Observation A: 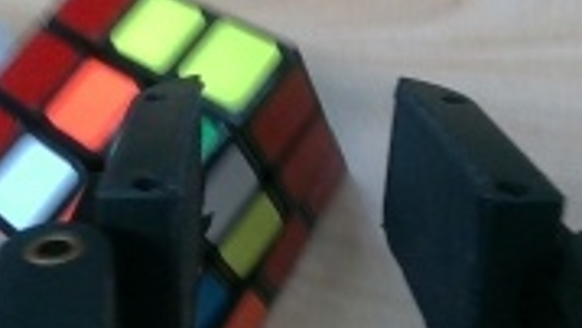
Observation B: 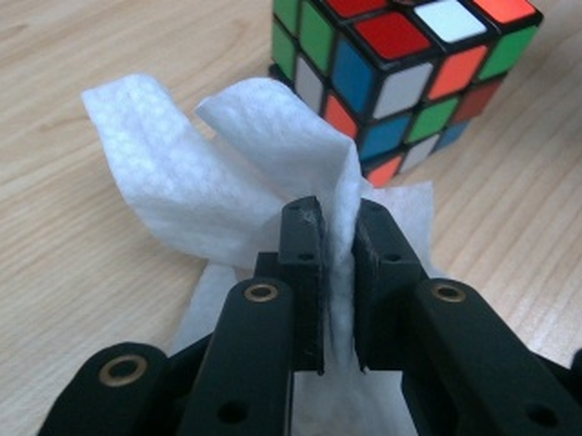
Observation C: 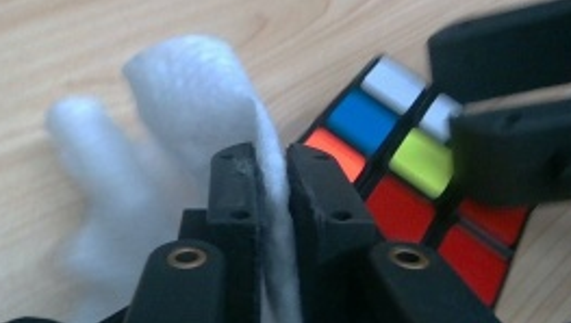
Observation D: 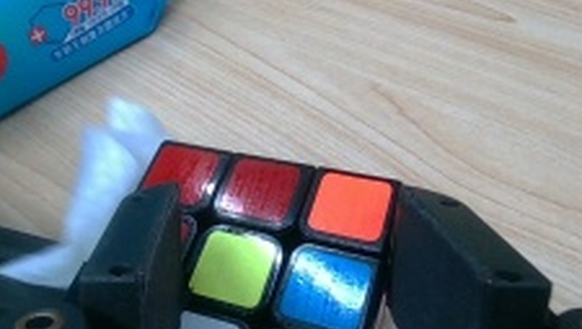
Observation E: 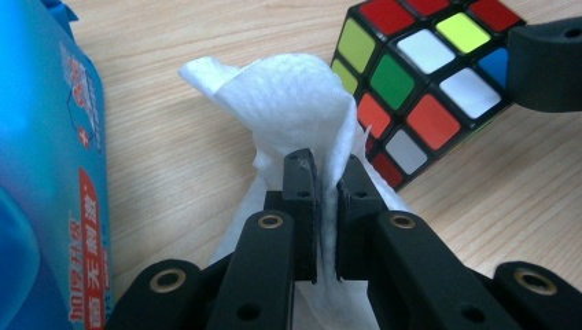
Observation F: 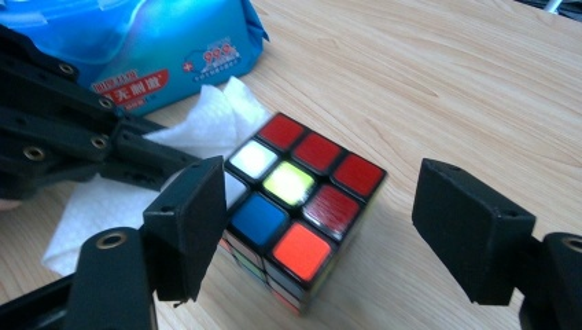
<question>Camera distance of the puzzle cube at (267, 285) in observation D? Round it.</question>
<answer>I'd say 9 centimeters.</answer>
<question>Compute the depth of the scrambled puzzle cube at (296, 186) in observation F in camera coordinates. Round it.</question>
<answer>I'd estimate 11 centimeters.</answer>
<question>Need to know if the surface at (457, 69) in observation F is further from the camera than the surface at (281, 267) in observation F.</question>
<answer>yes</answer>
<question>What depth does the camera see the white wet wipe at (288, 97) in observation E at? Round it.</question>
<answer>Around 8 centimeters.</answer>
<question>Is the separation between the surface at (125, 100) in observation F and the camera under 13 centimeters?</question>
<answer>no</answer>
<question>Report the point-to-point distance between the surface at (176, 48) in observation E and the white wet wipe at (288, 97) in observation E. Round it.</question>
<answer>I get 10 centimeters.</answer>
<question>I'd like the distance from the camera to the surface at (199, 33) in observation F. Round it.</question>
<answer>It's about 19 centimeters away.</answer>
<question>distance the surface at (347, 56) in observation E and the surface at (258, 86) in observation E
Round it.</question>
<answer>~5 centimeters</answer>
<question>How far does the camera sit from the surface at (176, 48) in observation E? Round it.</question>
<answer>Around 15 centimeters.</answer>
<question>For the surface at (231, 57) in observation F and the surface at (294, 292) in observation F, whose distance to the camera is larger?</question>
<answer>I'd go with the surface at (231, 57) in observation F.</answer>
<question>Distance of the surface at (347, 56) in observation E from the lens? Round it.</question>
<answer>The depth is 11 centimeters.</answer>
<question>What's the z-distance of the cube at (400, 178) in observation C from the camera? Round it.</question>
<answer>Approximately 12 centimeters.</answer>
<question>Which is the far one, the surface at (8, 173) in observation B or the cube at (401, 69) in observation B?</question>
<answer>It's the surface at (8, 173) in observation B.</answer>
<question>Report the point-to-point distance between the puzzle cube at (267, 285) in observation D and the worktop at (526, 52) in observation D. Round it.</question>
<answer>About 16 centimeters.</answer>
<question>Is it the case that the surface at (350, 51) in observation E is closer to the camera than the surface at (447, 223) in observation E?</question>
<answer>yes</answer>
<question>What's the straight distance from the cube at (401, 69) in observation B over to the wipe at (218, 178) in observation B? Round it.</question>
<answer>Looks like 5 centimeters.</answer>
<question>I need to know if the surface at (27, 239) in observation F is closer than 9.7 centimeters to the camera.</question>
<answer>no</answer>
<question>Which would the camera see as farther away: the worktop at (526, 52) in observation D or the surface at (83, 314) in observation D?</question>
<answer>the worktop at (526, 52) in observation D</answer>
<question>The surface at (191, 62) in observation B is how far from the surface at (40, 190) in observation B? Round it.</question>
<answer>My estimate is 8 centimeters.</answer>
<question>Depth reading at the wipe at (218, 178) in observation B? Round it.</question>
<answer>The camera is 9 centimeters from the wipe at (218, 178) in observation B.</answer>
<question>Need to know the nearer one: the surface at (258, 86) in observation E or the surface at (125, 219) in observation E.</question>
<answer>The nearer one is the surface at (258, 86) in observation E.</answer>
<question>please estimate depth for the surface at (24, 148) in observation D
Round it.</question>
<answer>It's roughly 21 centimeters from the lens.</answer>
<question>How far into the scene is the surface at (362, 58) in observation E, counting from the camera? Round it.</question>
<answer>10 centimeters.</answer>
